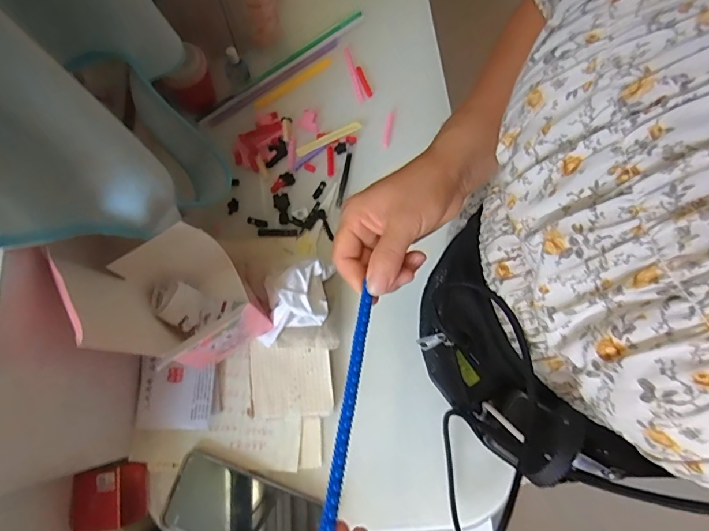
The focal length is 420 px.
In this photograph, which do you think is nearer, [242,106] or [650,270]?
[650,270]

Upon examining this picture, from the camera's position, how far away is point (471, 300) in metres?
0.349

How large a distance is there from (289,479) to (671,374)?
1.206 feet

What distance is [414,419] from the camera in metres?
0.517

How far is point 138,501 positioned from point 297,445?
16.9 centimetres

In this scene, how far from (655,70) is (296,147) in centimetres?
41.9

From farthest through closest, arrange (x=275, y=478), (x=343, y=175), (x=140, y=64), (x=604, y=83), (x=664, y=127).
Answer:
(x=343, y=175) > (x=275, y=478) > (x=140, y=64) > (x=604, y=83) > (x=664, y=127)

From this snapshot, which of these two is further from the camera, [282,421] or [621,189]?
[282,421]

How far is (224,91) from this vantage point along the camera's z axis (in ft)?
1.831

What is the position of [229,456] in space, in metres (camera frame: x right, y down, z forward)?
(-0.135, 0.204, 0.444)

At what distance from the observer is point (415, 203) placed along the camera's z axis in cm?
29.1

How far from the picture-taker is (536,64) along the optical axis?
240 mm

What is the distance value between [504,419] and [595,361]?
127 millimetres

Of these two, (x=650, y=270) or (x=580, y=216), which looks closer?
(x=650, y=270)

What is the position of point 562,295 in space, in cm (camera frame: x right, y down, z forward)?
(10.3, 1.5, 22.1)

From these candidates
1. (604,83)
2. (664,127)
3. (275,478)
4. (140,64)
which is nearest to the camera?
(664,127)

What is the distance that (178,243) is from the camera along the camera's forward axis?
0.399m

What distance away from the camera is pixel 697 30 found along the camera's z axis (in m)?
0.178

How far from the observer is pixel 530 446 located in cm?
28.3

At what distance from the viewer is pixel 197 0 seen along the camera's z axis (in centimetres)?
47.6

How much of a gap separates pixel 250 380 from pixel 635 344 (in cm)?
36.8

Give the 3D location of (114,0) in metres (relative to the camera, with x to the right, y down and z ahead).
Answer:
(-0.190, -0.208, 0.320)

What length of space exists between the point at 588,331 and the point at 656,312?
0.108 feet
